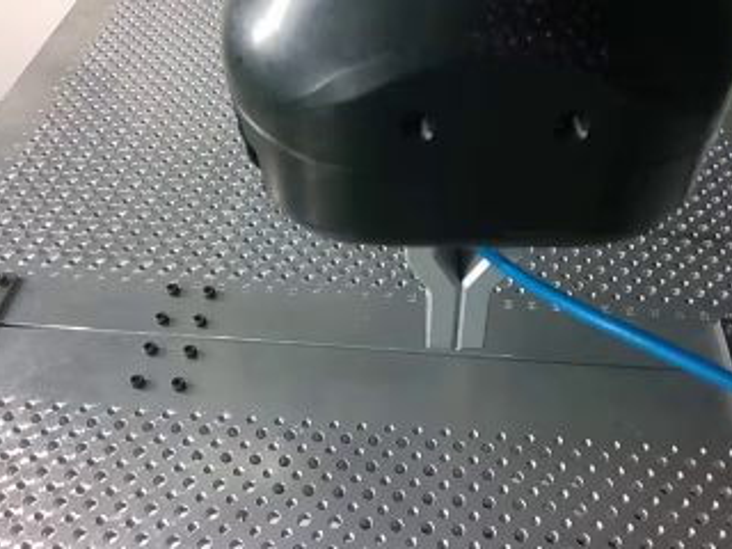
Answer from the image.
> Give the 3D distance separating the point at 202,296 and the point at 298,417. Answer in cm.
14.5 centimeters
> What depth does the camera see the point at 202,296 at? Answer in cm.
58.1 centimeters
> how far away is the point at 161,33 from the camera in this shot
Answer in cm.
86.1 centimeters
